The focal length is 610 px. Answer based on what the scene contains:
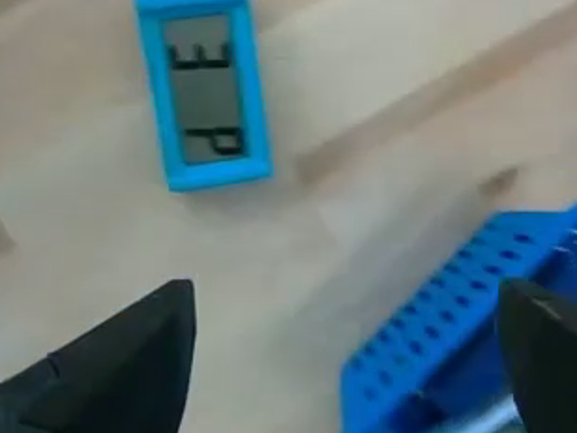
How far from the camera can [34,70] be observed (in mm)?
197

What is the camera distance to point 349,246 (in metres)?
0.230

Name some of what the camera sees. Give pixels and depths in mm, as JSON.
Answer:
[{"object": "blue tray", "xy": [452, 381], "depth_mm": 191}]

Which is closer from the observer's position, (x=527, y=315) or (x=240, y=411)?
(x=527, y=315)

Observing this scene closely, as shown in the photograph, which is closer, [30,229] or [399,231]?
[30,229]

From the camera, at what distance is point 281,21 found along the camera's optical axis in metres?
0.206

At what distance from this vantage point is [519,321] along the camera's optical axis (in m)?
0.097

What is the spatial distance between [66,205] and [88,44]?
0.180 feet

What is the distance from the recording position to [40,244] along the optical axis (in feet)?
0.690

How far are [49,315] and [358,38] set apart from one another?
0.483ft

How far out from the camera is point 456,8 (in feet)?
0.706

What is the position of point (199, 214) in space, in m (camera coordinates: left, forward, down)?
(0.032, 0.217, -0.001)

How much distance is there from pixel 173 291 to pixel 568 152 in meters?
0.191

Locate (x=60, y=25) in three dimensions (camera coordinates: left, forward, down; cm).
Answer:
(7.4, 19.5, -6.2)

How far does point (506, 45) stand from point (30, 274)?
0.624ft

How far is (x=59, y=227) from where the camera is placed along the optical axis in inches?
8.27

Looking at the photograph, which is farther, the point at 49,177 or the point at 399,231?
the point at 399,231

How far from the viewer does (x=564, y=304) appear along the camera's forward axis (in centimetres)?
9.2
